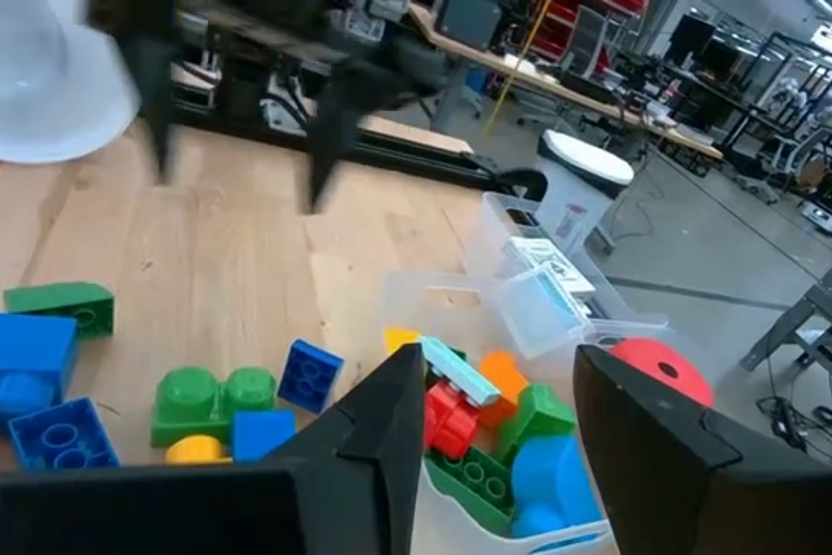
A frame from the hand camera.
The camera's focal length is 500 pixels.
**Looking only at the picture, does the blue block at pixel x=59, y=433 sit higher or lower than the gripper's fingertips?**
lower

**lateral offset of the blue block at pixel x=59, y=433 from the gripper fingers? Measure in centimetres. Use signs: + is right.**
-20.0

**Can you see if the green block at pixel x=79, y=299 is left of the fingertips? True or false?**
true

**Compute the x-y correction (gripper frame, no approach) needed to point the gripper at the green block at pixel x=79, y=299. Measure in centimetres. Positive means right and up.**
-23.2, -5.6

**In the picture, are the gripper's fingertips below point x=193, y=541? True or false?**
false

